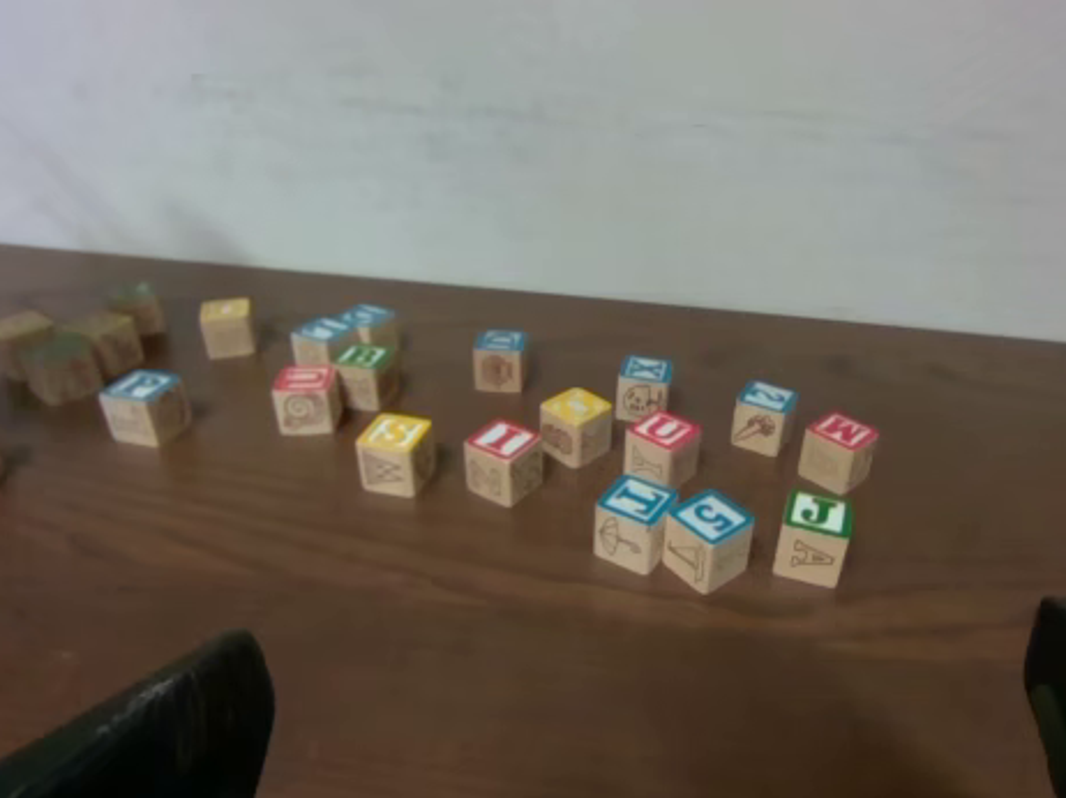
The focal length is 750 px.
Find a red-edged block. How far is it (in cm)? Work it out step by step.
Position in the image: (663, 439)
Edge pixels: (626, 438), (697, 457)
Span in pixels = sqrt((697 - 626)^2 + (457 - 438)^2) = 73 px
Physical span: about 4.0 cm
Distance from the camera = focal length * physical span / span in pixels = 750 * 4.0 / 73 = 41.1 cm
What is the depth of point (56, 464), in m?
0.400
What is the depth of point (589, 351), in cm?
54.4
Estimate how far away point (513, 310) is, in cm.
60.2
